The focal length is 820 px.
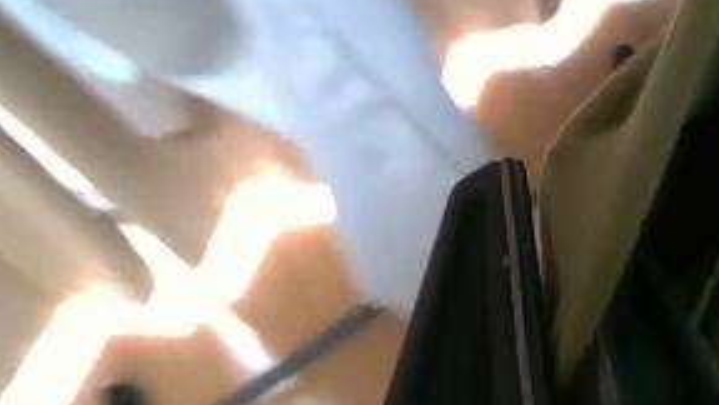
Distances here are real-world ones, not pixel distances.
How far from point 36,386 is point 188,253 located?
0.253 m

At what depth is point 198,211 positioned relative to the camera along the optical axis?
1.000 m

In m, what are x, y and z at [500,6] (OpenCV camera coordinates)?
(0.177, -0.245, 1.012)

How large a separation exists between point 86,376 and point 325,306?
0.315m

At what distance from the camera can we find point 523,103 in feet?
3.368

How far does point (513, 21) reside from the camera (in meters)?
1.035

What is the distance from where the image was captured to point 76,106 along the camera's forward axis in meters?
0.836

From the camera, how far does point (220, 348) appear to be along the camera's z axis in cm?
99.5

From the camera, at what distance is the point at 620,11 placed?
1050 millimetres

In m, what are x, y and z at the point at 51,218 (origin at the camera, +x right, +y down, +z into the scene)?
(-0.320, 0.017, 0.908)

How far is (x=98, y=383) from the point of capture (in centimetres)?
103.1

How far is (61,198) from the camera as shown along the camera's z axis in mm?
898

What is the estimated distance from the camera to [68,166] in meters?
0.872

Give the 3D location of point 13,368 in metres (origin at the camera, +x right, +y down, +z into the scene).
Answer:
(-0.411, 0.200, 1.036)

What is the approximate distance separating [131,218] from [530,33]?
0.545 meters
